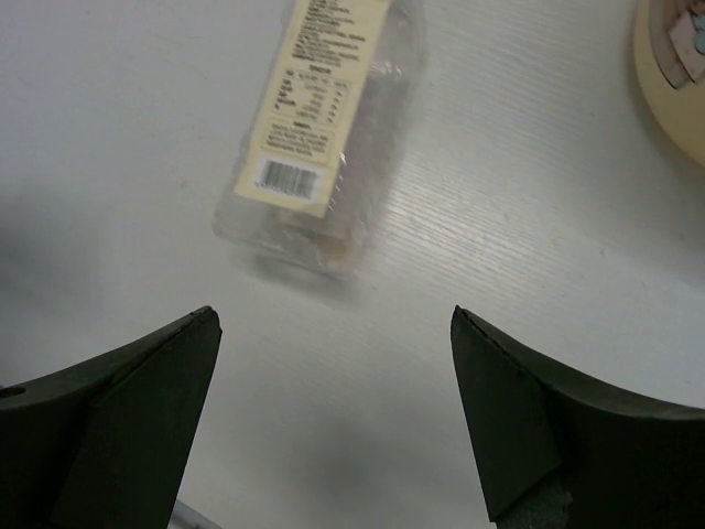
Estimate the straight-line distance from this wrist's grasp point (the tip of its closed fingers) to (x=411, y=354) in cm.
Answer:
15.2

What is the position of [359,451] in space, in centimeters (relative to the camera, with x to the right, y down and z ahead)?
(0.5, 12.1, 28.8)

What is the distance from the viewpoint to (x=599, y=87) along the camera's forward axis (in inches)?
11.24

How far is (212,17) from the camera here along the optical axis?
13.06 inches

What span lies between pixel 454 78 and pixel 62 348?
1.158 ft

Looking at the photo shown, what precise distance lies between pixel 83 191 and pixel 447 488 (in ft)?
1.14

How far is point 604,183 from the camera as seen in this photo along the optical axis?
11.03 inches

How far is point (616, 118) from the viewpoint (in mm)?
282

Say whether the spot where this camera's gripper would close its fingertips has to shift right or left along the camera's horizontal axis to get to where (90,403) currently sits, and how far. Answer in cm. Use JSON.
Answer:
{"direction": "left", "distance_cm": 4.2}

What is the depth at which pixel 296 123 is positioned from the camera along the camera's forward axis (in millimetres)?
228

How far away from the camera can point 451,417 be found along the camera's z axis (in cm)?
28.2

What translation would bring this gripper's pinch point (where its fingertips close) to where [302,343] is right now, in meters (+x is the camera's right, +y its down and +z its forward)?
(-0.029, 0.034, 0.151)

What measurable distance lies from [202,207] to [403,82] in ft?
0.57

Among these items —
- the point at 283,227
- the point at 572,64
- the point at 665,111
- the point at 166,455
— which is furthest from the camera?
the point at 572,64

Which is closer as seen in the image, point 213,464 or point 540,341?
point 540,341

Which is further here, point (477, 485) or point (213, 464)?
point (213, 464)

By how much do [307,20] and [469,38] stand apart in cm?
12.9

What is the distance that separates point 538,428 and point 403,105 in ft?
0.88

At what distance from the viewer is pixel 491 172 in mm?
291

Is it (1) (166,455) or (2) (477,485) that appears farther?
(2) (477,485)

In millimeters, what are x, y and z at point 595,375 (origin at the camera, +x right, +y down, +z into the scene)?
(154, 66, 271)

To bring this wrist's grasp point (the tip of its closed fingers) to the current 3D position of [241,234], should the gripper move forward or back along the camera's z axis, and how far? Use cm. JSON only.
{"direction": "forward", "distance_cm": 8.7}

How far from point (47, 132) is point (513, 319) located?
0.39 meters

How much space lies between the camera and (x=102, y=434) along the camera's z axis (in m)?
0.08

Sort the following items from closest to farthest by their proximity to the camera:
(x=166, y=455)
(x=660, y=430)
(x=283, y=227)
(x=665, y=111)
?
(x=660, y=430) < (x=166, y=455) < (x=283, y=227) < (x=665, y=111)

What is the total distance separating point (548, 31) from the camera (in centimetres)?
29.4

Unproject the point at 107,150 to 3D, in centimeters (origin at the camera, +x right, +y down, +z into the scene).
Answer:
(-19.3, -9.5, 33.5)
